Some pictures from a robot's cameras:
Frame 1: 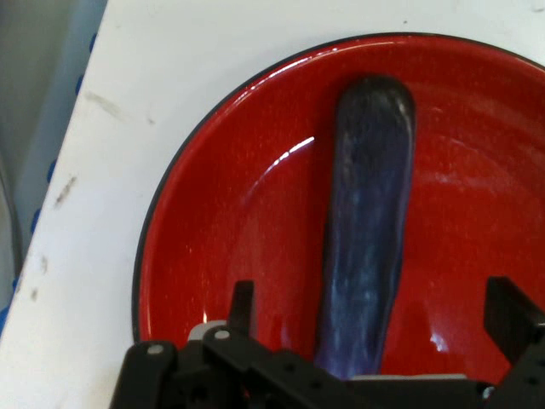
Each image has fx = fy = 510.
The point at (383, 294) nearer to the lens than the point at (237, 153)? yes
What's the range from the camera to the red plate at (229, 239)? approximately 257 mm
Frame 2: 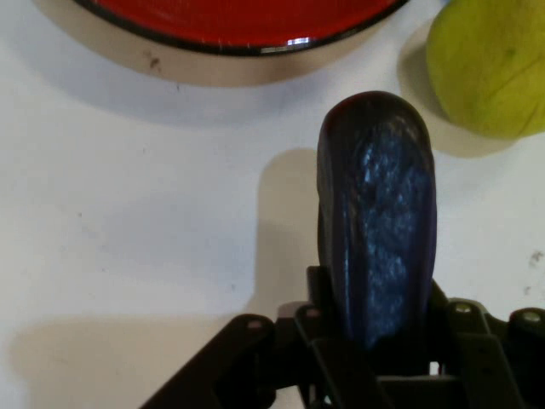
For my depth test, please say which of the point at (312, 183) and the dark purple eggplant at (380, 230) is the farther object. the point at (312, 183)
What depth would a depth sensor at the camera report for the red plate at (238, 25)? approximately 243 mm
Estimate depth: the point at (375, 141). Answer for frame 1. approximately 231 mm
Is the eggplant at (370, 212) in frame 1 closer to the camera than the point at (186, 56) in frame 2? yes
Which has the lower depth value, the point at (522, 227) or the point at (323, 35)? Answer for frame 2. the point at (323, 35)
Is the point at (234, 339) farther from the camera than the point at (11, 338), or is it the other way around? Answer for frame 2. the point at (11, 338)
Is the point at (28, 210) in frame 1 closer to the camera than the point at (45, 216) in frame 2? no
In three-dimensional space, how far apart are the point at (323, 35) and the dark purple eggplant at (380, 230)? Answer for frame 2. approximately 120 mm
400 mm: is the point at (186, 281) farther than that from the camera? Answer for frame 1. no
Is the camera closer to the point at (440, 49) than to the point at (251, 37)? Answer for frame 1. yes
